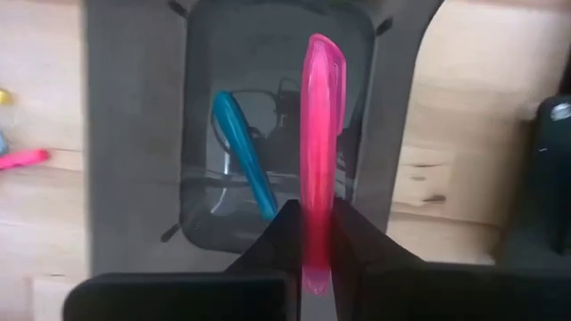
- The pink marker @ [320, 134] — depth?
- 9.5 cm
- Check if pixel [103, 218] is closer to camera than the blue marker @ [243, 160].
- no
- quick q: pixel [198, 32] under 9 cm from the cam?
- no
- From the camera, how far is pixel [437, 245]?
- 20.6 cm
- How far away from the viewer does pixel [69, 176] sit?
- 21.1 cm
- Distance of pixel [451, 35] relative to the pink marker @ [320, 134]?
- 14.4 cm
